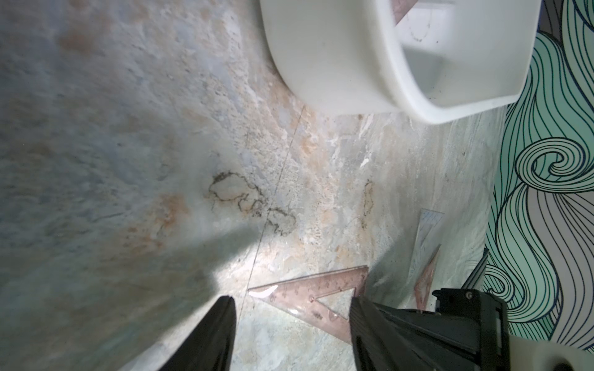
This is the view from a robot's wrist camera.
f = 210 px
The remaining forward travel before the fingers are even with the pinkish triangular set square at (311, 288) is 3.9 cm.
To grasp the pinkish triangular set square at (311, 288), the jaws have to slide right.
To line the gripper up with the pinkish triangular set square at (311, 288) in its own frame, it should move 1.3 cm right and 3.7 cm down.
